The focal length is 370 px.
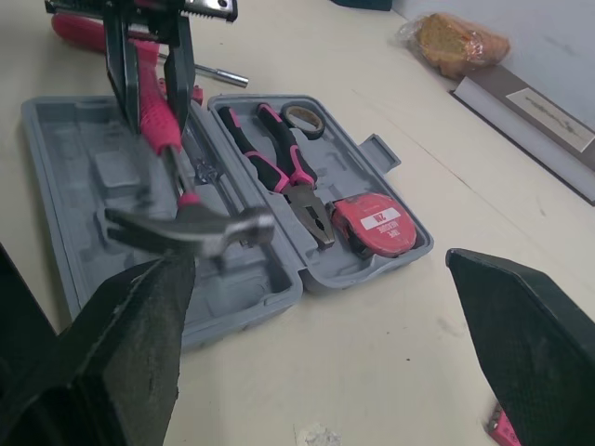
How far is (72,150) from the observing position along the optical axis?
0.780ft

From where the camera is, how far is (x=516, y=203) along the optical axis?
421 millimetres

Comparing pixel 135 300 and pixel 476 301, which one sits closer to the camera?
pixel 135 300

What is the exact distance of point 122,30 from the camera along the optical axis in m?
0.205

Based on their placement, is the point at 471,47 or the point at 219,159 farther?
the point at 471,47

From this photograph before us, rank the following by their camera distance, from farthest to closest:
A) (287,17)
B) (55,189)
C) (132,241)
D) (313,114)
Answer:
(287,17) > (313,114) > (55,189) > (132,241)

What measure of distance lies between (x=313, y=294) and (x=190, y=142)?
0.147 meters

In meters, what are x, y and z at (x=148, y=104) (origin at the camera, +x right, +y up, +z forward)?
(-0.092, 0.071, 0.219)

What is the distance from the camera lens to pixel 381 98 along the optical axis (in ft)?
1.553

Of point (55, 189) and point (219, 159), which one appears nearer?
point (55, 189)

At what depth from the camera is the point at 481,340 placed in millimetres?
85

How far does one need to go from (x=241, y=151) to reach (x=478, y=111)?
0.432m

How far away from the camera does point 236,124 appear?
0.301 metres

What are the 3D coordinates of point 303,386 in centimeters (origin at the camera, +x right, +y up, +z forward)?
(0.2, -9.3, 20.2)

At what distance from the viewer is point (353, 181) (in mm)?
312

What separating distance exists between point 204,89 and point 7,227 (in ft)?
0.691

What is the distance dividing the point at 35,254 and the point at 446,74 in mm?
625

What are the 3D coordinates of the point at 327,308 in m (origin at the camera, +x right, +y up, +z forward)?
(0.019, -0.057, 0.239)

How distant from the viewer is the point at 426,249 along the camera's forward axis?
27.5 centimetres

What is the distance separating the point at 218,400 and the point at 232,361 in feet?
0.067

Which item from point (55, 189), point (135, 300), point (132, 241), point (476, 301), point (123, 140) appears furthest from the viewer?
point (123, 140)

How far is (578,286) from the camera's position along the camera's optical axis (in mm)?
356
